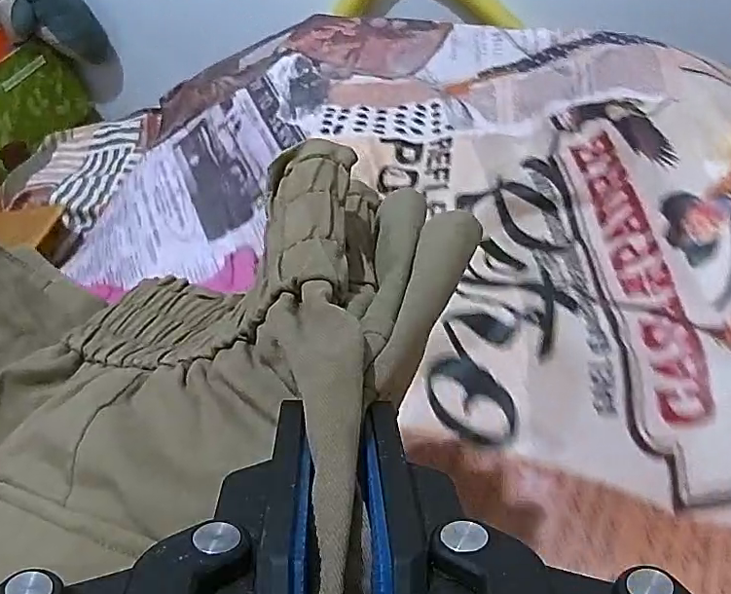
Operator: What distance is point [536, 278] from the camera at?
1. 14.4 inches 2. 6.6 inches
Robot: 1.
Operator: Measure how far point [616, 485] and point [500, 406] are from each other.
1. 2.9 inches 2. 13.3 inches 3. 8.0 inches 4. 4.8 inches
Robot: 1.
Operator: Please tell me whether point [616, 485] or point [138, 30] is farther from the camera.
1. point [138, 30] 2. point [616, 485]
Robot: 1.
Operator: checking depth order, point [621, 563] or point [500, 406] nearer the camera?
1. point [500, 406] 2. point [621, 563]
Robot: 2.
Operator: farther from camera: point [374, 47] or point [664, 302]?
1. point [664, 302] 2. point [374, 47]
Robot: 2.
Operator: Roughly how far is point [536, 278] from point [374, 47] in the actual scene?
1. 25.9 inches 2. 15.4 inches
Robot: 2.
